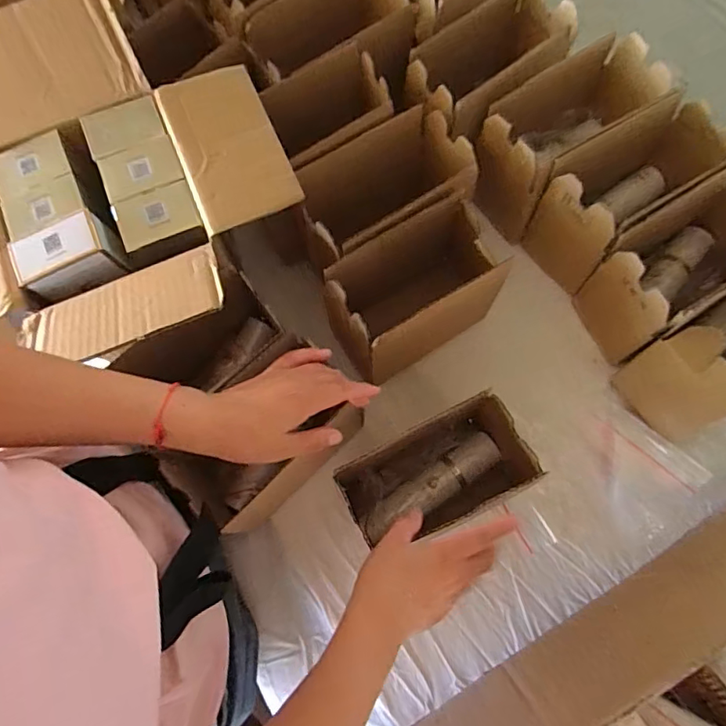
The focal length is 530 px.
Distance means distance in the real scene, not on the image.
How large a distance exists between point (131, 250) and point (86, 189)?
84 mm

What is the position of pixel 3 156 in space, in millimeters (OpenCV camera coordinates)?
(-372, -214, 557)

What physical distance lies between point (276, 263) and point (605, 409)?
17.99 inches

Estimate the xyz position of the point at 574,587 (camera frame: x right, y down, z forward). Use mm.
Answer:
(242, 257, 594)

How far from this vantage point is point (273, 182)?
0.521 meters

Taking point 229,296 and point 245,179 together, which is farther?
point 229,296

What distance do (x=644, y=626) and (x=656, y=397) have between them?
0.833 ft

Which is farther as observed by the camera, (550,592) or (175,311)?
(550,592)

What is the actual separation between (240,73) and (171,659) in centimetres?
54.2

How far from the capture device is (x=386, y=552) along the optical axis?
1.353ft

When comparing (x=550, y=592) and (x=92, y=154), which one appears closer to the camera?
(x=92, y=154)

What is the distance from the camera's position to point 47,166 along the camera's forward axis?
1.797ft

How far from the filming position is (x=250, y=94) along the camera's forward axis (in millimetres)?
556

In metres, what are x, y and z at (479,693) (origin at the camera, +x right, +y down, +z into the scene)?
(0.114, 0.321, 0.502)

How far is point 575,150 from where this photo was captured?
568 mm

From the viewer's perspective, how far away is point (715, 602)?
16.57 inches

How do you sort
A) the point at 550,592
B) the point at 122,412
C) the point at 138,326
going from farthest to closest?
1. the point at 550,592
2. the point at 138,326
3. the point at 122,412

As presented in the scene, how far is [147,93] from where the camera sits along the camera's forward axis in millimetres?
566

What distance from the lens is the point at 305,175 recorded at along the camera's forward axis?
582 mm

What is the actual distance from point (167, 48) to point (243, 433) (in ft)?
1.822

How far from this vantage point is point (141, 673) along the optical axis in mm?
258

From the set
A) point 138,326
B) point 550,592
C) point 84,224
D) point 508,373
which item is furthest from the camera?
point 508,373

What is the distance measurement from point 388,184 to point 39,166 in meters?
0.371
